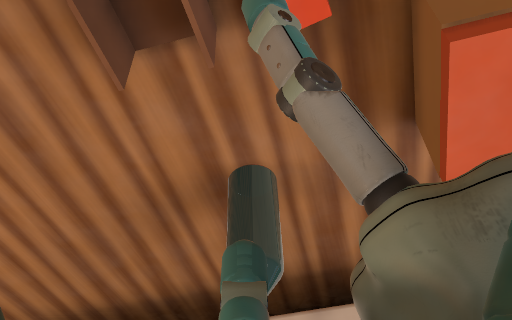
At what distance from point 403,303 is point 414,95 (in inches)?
16.61

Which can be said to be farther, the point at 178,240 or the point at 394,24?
the point at 178,240

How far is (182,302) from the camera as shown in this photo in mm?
825

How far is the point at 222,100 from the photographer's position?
1.688ft

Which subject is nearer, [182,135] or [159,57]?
[159,57]

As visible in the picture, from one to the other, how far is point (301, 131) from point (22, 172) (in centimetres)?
35.3

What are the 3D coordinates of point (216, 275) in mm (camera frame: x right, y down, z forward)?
(-65, 191, 766)

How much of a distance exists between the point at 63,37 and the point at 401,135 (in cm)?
38.9

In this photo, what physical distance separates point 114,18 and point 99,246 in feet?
1.284

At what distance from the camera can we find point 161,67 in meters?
0.482

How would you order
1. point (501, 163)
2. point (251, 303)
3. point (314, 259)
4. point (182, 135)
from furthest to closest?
point (314, 259) > point (182, 135) > point (251, 303) > point (501, 163)

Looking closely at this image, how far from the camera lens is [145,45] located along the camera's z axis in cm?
45.8

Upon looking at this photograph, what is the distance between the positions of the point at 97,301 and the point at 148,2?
0.580 metres

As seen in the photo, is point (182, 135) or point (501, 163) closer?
point (501, 163)

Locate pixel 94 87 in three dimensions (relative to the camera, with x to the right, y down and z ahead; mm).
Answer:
(-173, -78, 497)

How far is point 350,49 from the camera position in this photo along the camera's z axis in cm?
47.4

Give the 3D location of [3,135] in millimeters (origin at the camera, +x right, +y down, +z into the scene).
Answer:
(-294, -29, 541)

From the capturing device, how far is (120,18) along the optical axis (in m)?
0.437

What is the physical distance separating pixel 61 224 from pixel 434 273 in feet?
2.069

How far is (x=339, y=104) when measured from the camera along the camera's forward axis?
156 mm

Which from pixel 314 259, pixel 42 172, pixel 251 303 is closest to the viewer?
pixel 251 303

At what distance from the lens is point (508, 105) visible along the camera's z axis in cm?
39.0

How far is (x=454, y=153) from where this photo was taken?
42.8cm
